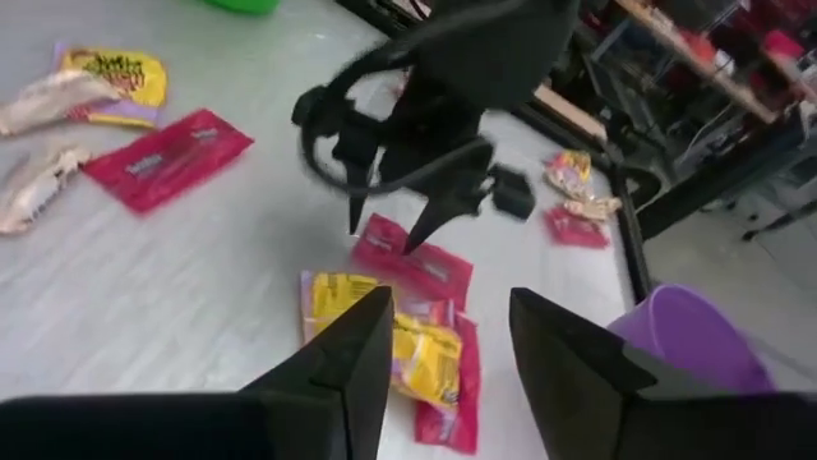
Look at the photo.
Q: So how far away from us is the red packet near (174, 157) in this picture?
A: about 30.9 centimeters
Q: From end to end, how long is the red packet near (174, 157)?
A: about 10.9 centimeters
